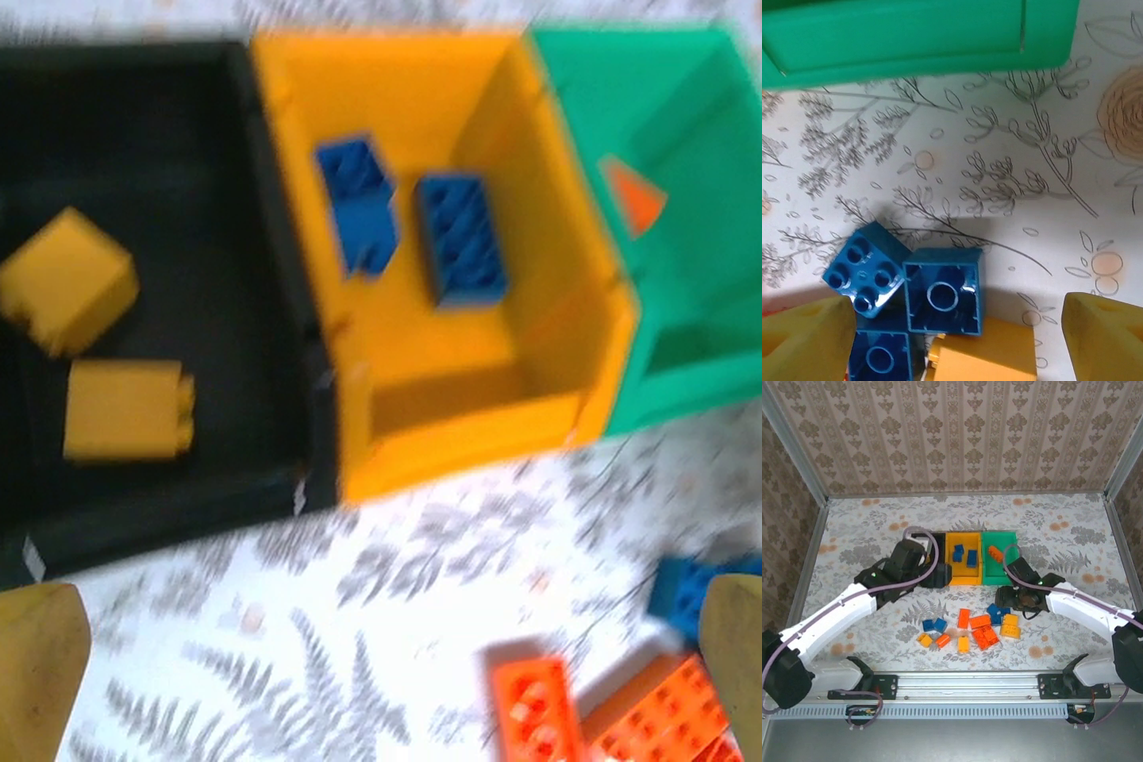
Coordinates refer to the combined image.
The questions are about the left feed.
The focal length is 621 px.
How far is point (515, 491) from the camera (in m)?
0.29
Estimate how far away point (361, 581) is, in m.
0.26
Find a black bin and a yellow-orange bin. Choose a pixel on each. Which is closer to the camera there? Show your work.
Black bin: pixel (154, 523), depth ≈ 21.4 cm
Yellow-orange bin: pixel (473, 429), depth ≈ 24.6 cm
Comparison: 21.4 < 24.6
Closer: black bin
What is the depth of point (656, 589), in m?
0.29
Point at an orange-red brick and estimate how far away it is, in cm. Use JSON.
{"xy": [634, 194], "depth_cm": 31.5}
